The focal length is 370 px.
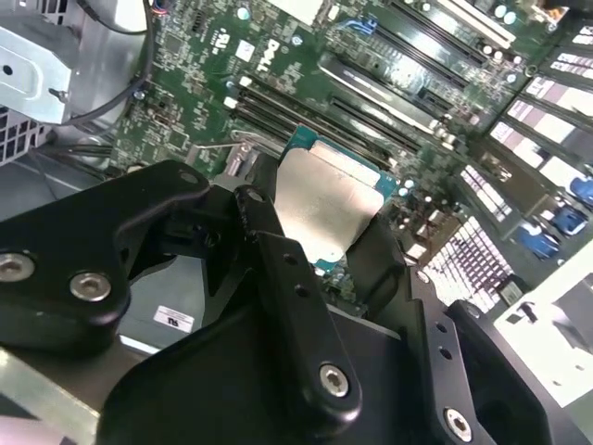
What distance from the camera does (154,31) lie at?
0.942ft

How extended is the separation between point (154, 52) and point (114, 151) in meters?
0.101

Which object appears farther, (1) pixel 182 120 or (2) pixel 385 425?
(1) pixel 182 120

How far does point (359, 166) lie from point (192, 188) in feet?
0.212

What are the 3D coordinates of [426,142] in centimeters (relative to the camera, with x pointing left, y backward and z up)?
(-11.7, -32.5, 7.0)

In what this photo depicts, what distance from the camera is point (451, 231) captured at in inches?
13.11

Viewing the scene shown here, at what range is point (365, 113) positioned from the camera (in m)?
0.312

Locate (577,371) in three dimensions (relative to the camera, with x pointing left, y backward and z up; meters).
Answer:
(-0.388, -0.498, -0.207)

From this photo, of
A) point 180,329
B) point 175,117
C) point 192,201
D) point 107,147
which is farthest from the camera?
point 107,147

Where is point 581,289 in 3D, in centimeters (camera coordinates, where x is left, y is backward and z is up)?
(-25.9, -32.8, -6.2)

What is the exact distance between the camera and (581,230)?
8.35 inches

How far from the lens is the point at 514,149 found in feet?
0.903

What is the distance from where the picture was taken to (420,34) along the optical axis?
0.280 m

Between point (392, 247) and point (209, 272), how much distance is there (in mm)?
65

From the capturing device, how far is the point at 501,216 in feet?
0.840

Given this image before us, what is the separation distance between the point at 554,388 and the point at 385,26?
54.8cm

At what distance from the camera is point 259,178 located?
0.130 m

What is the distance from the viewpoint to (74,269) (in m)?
0.062

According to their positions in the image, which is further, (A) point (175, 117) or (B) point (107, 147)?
(B) point (107, 147)

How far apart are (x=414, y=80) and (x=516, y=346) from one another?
384 mm

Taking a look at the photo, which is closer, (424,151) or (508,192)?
(508,192)

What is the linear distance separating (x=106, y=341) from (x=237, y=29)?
11.07 inches

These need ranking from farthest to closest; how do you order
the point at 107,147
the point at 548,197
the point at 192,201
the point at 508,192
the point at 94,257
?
the point at 107,147
the point at 508,192
the point at 548,197
the point at 192,201
the point at 94,257
